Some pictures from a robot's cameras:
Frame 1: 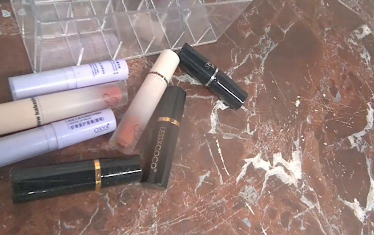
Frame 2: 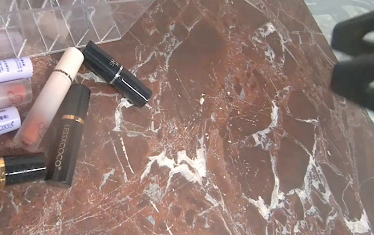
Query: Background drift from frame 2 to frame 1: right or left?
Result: right
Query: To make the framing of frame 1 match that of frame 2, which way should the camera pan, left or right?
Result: right
